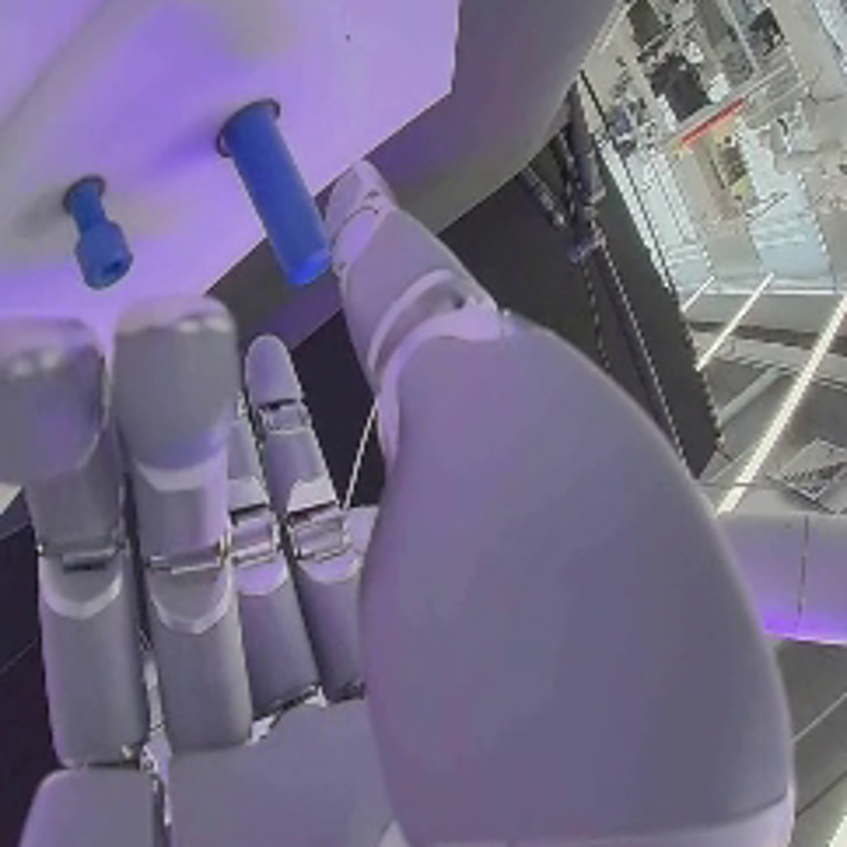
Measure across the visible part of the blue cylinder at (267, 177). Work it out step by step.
Real size ≈ 4.5 cm
Edges: (242, 111), (307, 281)
Apparent size = √((307 − 242)² + (281 − 111)²) = 182 px
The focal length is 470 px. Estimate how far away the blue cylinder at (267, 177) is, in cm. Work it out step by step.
Distance = focal length × real size / apparent size = 470 × 4.5 / 182 = 11.6 cm
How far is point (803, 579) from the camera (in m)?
0.299
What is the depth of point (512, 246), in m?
0.647
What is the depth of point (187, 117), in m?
0.108
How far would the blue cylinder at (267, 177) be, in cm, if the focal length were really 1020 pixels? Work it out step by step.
Distance = focal length × real size / apparent size = 1020 × 4.5 / 182 = 25.2 cm
